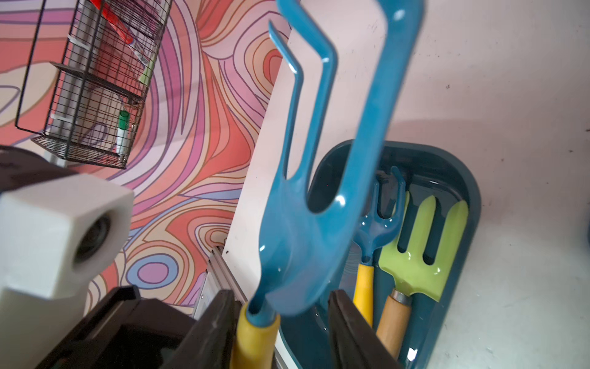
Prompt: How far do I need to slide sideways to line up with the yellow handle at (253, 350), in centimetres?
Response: left: 1.2 centimetres

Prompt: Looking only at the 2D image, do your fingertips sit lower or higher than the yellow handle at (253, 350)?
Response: higher

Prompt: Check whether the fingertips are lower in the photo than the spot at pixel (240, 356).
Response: no

